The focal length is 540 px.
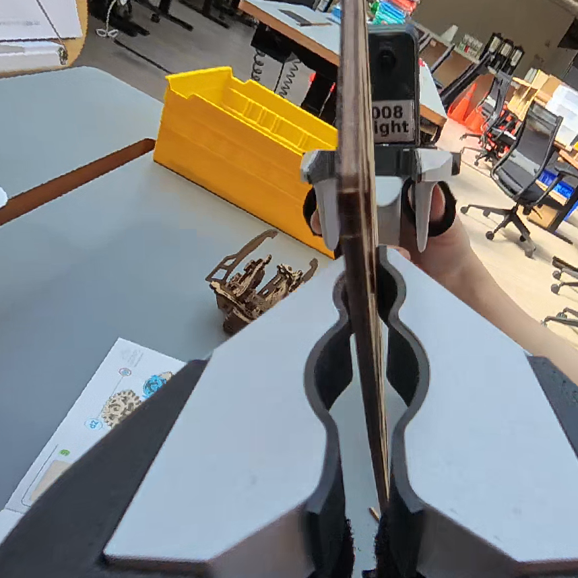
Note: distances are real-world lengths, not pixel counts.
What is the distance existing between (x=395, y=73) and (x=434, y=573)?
1.205ft

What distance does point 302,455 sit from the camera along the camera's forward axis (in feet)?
0.25

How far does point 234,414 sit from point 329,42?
2.04 meters

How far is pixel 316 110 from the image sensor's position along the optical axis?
77.47 inches

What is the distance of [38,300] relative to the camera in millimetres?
428

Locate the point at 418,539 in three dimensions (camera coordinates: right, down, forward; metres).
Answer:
(0.018, 0.033, 0.068)

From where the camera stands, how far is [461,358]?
0.09m

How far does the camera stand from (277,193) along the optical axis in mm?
677

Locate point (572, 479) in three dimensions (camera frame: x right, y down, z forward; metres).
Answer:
(0.039, 0.026, 0.067)

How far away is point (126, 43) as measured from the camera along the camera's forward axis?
3.94 meters

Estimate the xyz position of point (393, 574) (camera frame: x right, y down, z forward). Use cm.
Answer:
(6.3, 16.8, 30.7)

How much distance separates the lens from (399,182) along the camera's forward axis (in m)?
0.34

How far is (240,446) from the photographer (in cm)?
8.1

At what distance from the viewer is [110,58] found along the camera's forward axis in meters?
3.50
